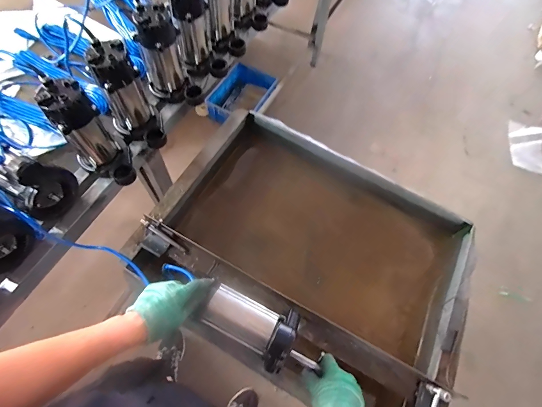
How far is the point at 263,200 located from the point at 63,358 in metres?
0.704

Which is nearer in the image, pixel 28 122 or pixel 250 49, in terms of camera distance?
pixel 28 122

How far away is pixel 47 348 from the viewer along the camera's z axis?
1.356 feet

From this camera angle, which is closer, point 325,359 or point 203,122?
point 325,359

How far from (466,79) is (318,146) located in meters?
2.027

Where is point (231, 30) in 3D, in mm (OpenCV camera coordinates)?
(-133, -568, 1008)

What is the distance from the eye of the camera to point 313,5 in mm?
2105

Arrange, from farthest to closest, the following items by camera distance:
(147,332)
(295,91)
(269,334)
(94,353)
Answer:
(295,91) → (269,334) → (147,332) → (94,353)

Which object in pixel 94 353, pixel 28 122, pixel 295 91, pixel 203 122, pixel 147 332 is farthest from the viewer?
pixel 295 91

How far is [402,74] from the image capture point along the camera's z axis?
7.696 feet

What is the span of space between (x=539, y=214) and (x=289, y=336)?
206.0cm

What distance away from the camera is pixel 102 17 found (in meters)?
0.981

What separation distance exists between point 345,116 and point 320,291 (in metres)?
1.632

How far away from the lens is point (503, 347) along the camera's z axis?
155.6 cm

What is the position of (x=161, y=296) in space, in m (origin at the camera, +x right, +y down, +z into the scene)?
(-0.194, 0.163, 0.535)

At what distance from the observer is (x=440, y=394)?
613 mm

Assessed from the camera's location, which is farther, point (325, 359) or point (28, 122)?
point (28, 122)

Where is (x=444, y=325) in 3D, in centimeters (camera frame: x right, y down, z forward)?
(39.7, 28.0, 72.4)

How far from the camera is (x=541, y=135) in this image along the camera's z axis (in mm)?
2100

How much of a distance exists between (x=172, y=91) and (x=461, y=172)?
1.954m

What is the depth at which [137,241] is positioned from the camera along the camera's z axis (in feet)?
2.362

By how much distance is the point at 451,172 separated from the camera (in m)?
2.073

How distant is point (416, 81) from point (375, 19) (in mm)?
557
